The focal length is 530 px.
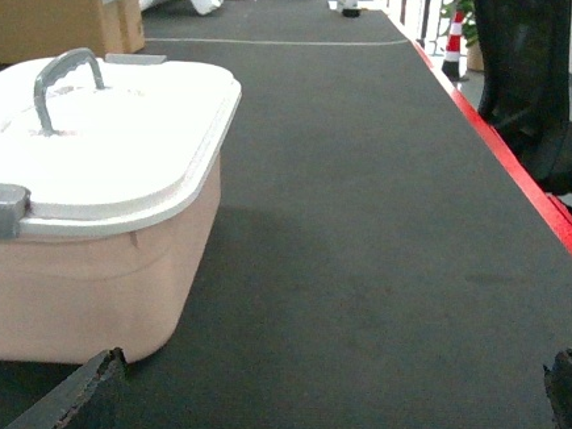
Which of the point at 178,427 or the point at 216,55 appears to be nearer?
the point at 178,427

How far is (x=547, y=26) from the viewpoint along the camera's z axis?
1452 mm

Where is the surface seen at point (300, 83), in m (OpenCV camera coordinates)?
(0.030, -0.275, 1.134)

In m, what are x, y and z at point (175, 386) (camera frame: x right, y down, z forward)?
(-0.082, 0.128, 0.384)

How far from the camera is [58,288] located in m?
0.34

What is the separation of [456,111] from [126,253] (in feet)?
2.61

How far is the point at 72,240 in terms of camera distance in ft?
0.99

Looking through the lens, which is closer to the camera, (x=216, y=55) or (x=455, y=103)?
(x=455, y=103)

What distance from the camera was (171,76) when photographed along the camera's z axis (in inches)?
20.86

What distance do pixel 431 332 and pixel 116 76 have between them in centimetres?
37.8

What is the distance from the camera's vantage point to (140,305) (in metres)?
0.36

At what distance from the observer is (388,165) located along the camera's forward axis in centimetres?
75.6

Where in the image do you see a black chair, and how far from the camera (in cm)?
(541, 91), 157.6 cm

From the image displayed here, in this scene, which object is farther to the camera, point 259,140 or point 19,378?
point 259,140

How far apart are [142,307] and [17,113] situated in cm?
20.1

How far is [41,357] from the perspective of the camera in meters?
0.38

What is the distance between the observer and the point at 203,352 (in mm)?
414

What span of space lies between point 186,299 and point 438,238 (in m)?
0.29
